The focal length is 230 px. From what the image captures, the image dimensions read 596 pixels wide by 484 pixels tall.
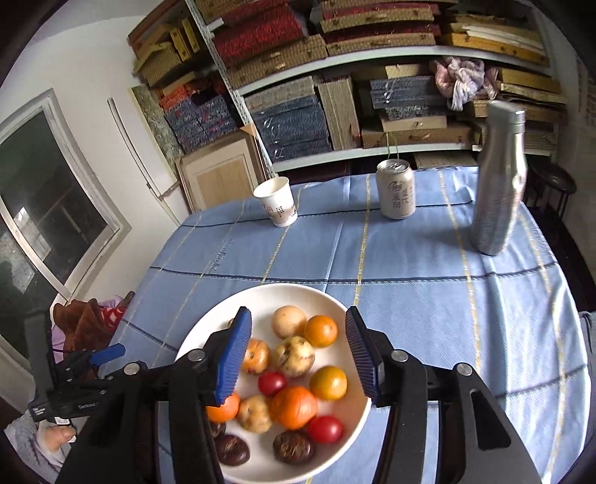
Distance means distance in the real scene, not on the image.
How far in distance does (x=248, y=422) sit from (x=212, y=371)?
16.7 centimetres

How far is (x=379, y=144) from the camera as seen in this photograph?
105.0cm

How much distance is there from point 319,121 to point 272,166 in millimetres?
402

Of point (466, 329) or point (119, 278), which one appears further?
point (119, 278)

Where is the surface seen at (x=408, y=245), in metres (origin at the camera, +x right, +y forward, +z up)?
(0.166, 0.323, 0.013)

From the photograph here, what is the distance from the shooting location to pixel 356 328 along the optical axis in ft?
0.332

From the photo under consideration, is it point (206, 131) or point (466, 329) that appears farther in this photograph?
point (206, 131)

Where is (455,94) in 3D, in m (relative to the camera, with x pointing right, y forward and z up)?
(0.683, 0.644, 0.698)

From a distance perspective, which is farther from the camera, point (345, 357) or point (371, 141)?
point (371, 141)

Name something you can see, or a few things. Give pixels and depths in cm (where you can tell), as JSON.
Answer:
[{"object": "can", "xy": [395, 190], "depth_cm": 32.5}, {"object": "paper cup", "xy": [277, 206], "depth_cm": 42.7}, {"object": "silver bottle", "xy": [497, 186]}]

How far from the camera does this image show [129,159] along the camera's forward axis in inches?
41.49

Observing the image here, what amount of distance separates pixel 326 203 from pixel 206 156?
1124mm

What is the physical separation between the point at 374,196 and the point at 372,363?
40.9 centimetres

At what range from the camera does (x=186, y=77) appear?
1045mm

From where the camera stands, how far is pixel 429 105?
0.815 meters

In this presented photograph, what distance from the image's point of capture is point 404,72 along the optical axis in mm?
779

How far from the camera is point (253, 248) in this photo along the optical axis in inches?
17.57

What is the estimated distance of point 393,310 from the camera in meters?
0.262
